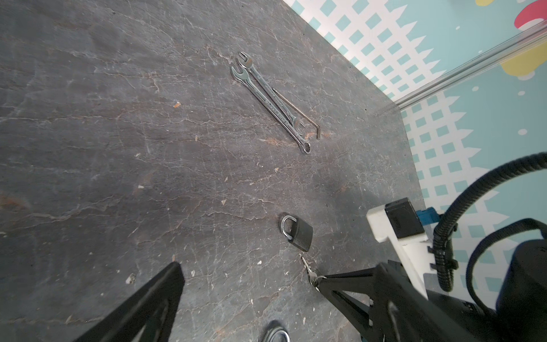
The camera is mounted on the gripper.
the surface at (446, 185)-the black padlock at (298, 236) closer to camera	the black padlock at (298, 236)
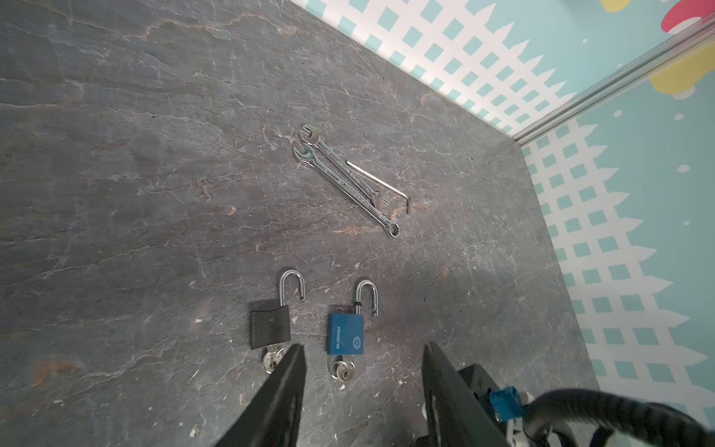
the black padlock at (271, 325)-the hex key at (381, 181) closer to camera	the black padlock
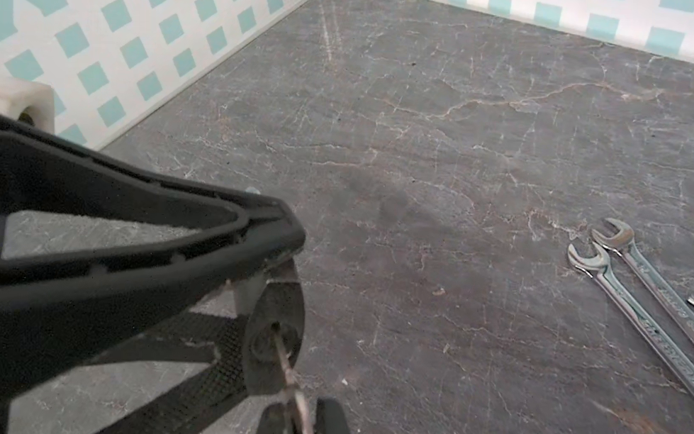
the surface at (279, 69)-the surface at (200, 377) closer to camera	the surface at (200, 377)
